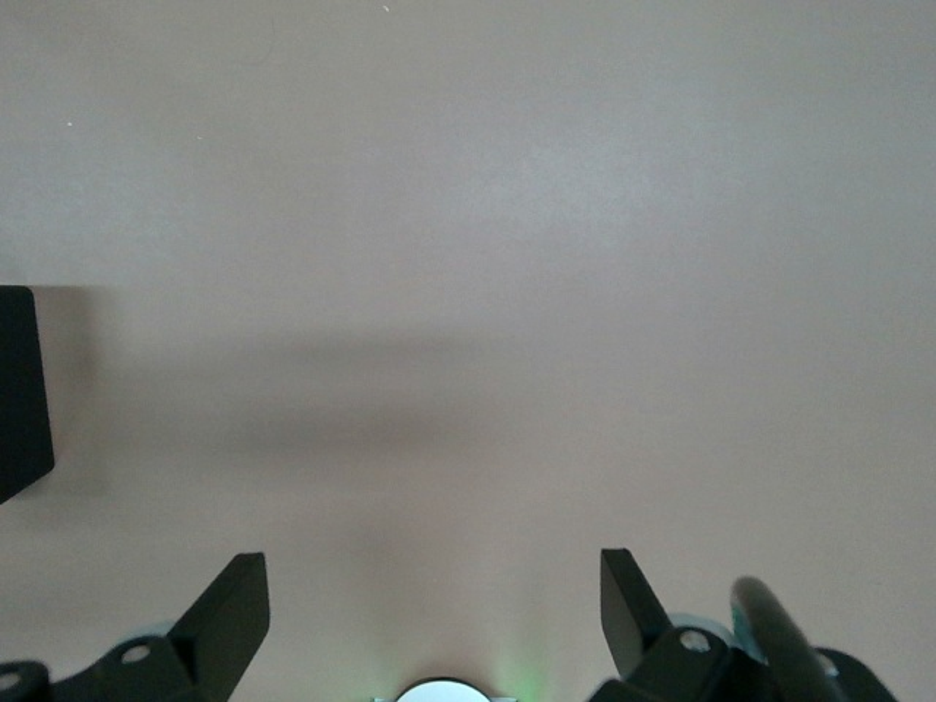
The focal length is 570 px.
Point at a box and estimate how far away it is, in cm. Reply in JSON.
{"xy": [22, 389], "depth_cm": 62.0}
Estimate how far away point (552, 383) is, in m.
0.644
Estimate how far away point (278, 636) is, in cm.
71.6
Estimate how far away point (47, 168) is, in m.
0.613
